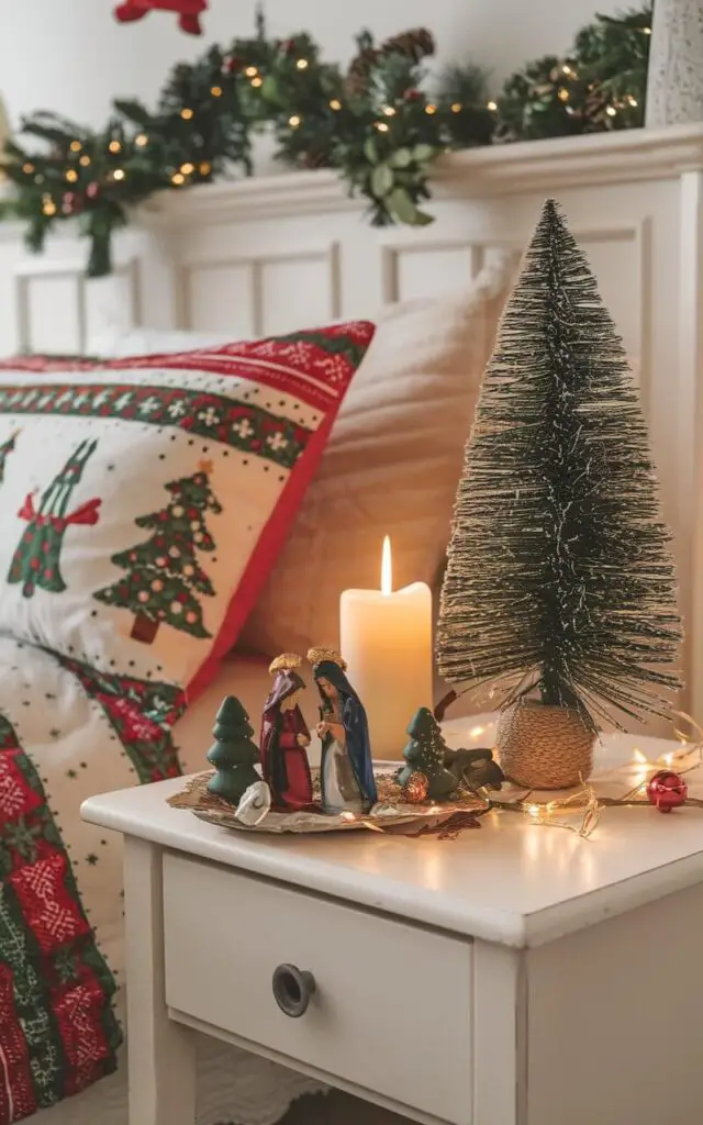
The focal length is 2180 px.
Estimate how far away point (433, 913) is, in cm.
140.9
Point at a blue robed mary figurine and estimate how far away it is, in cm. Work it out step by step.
Position in the image: (342, 738)
Opposite edges: (327, 648), (354, 811)
Size in the image = √((354 − 327)² + (811 − 648)²) = 165 px
Actual size ≈ 11.5 cm
Distance = focal length × actual size ÷ size in the image = 2180 × 11.5 ÷ 165 = 151.9 cm
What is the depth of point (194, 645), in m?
1.923
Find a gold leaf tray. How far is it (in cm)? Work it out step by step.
Position in the image: (322, 822)
Opposite edges: (169, 803), (479, 810)
Size in the image = √((479 − 169)² + (810 − 803)²) = 310 px
Actual size ≈ 21.8 cm
Distance = focal length × actual size ÷ size in the image = 2180 × 21.8 ÷ 310 = 153.3 cm
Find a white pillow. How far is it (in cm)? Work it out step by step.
Position in the image: (386, 468)
Opposite edges: (285, 650), (508, 259)
Size in the image = √((508 − 285)² + (650 − 259)²) = 450 px
Actual size ≈ 43.7 cm
Distance = focal length × actual size ÷ size in the image = 2180 × 43.7 ÷ 450 = 211.7 cm
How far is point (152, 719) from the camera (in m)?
1.884
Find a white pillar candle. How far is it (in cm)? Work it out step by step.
Position in the image: (387, 656)
Opposite edges: (387, 536), (391, 759)
Size in the image = √((391 − 387)² + (759 − 536)²) = 223 px
Actual size ≈ 16.7 cm
Distance = focal length × actual size ÷ size in the image = 2180 × 16.7 ÷ 223 = 163.3 cm
